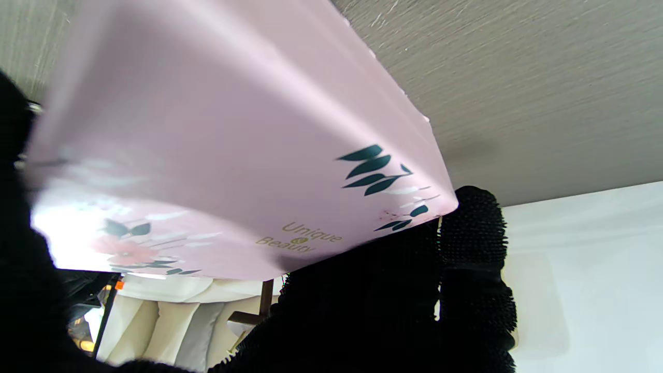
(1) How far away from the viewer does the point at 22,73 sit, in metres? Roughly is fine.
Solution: 0.20 m.
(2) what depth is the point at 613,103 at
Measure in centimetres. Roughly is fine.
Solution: 20 cm.
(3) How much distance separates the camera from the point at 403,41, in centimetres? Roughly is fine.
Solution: 16 cm.
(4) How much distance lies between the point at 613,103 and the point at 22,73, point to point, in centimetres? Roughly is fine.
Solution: 43 cm.
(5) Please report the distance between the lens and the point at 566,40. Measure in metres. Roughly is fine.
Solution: 0.16 m.
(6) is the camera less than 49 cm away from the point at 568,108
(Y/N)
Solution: Y.
